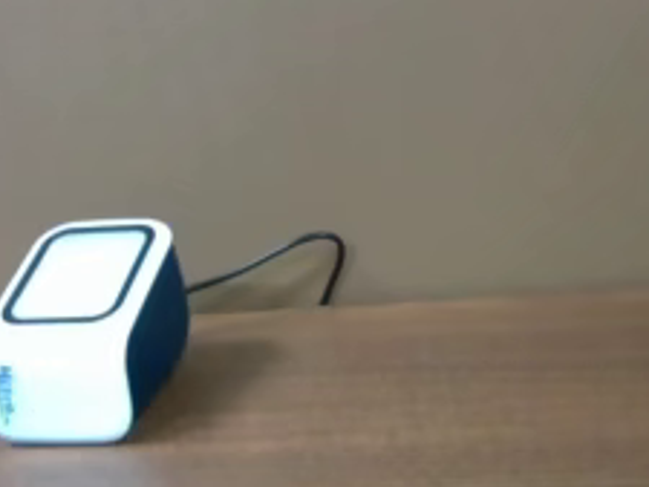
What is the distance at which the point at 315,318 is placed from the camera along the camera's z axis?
0.64 m

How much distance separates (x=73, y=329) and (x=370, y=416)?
16.3 centimetres

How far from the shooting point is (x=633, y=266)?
611 mm

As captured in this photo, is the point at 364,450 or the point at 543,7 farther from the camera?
the point at 543,7

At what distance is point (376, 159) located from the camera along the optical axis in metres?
0.62

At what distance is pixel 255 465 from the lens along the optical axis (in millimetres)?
480

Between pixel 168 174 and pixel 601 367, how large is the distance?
31.3 cm

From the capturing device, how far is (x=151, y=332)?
539 millimetres

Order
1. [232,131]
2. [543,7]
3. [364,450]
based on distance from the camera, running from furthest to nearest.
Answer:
[232,131], [543,7], [364,450]

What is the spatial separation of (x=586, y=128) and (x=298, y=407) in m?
0.25

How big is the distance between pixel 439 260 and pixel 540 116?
0.12 meters

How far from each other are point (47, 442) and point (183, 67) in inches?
9.67

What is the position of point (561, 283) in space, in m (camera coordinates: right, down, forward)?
(0.162, 0.028, 0.625)

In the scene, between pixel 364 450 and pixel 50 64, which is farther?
pixel 50 64

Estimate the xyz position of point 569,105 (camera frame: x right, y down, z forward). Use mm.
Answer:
(155, -87, 582)

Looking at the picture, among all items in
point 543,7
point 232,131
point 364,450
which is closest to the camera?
point 364,450

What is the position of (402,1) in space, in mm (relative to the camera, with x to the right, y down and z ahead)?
(49, -146, 579)

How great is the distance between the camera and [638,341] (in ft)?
1.76

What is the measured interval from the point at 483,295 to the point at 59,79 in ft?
1.01

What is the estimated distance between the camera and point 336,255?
64.8cm

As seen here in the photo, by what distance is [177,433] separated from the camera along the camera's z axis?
0.52 meters

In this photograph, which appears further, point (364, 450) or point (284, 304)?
point (284, 304)

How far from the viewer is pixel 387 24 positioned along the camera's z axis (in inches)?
23.06
